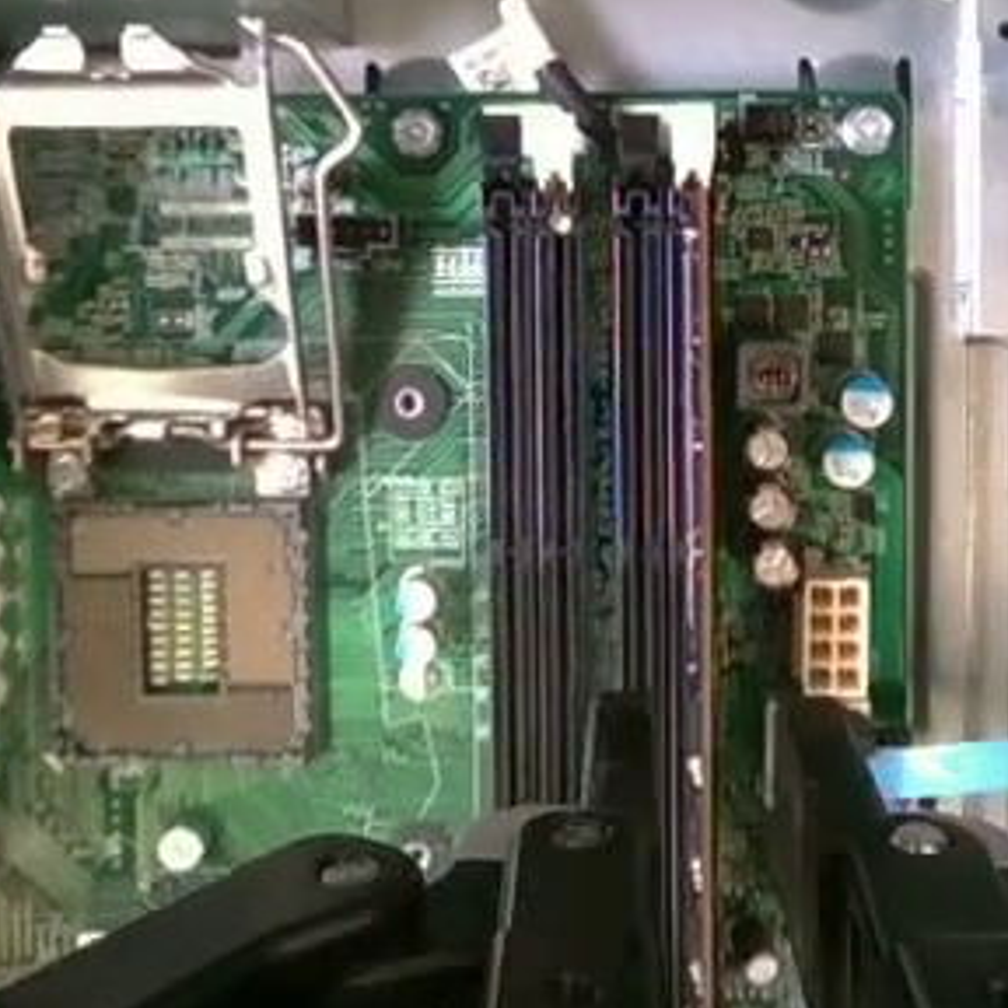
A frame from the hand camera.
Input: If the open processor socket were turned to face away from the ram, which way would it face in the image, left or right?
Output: left
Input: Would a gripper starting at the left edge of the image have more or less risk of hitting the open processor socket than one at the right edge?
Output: more
